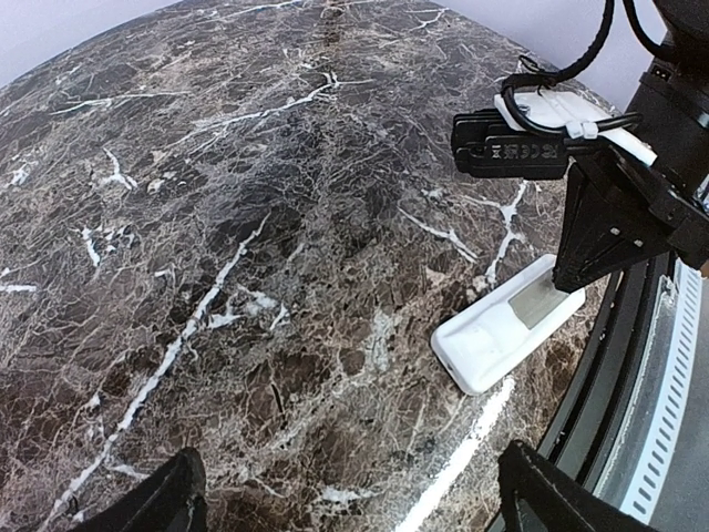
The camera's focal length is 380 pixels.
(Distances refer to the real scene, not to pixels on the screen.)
the spot at (501, 193) → the spot at (661, 415) length:
239 mm
the spot at (246, 125) depth:
318 mm
the spot at (234, 359) depth from viewpoint:
211 mm
the spot at (246, 125) to the spot at (410, 354) straight line:
239 mm
